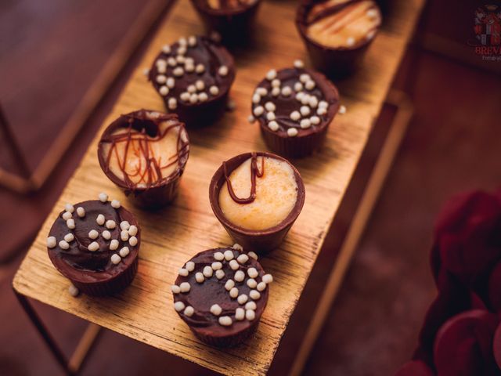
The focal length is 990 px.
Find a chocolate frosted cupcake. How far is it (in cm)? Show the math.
Pixel: (221, 294)
Endpoints: (205, 341), (239, 245)
Apparent size = √((239 − 205)² + (341 − 245)²) = 102 px
Physical size ≈ 3.9 cm
Depth = focal length × physical size / apparent size = 990 × 3.9 / 102 = 37.9 cm
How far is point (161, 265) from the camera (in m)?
0.405
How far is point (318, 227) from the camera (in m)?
0.413
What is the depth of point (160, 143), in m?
0.411
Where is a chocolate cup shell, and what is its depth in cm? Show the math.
Pixel: (145, 193)
Endpoints: (106, 128), (168, 203)
Apparent size = √((168 − 106)² + (203 − 128)²) = 97 px
Physical size ≈ 4.0 cm
Depth = focal length × physical size / apparent size = 990 × 4.0 / 97 = 40.8 cm
